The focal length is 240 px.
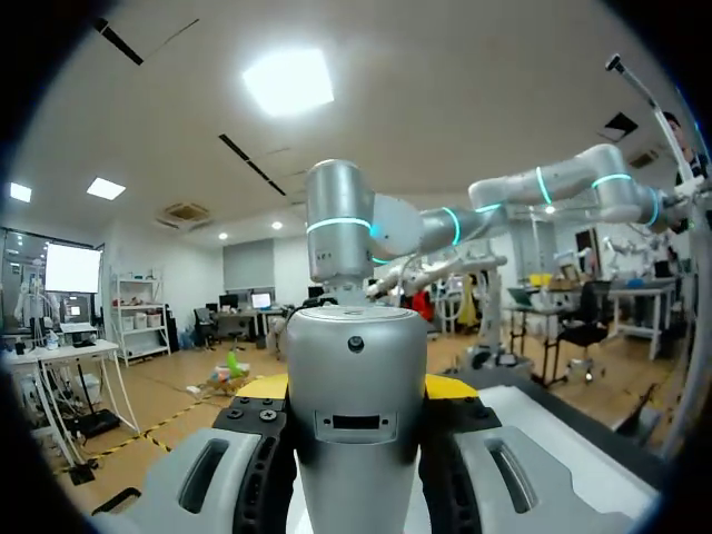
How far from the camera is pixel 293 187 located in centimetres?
322.2

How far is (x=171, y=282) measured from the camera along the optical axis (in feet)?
12.335

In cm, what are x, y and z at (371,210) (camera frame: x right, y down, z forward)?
(1.5, -10.2, 36.4)

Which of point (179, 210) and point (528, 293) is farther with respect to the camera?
point (528, 293)

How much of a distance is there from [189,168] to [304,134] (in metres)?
1.514

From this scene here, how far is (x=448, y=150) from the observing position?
2.515 metres

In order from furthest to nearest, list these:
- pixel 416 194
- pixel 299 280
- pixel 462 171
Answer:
pixel 299 280 > pixel 416 194 > pixel 462 171

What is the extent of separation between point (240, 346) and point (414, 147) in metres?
4.665

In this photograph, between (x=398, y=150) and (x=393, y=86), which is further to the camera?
(x=398, y=150)

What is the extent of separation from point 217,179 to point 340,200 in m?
3.133

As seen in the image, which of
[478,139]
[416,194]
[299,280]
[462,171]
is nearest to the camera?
[478,139]

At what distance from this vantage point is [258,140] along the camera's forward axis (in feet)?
6.571

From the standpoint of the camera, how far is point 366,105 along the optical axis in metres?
1.728

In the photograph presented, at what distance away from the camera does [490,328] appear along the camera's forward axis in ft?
6.354

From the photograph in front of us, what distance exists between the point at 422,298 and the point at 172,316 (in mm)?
5005

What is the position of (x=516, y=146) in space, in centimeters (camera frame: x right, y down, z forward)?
(197.9, -164.9, 218.9)

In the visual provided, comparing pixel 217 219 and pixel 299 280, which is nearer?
pixel 217 219

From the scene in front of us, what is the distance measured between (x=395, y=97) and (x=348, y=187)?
6.428 ft

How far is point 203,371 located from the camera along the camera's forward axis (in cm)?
264.0

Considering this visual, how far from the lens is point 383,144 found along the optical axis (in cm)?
238.7

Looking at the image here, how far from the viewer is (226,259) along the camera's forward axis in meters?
4.942

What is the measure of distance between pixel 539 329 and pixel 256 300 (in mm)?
5403

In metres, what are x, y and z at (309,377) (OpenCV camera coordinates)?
(-0.017, 0.034, 0.071)
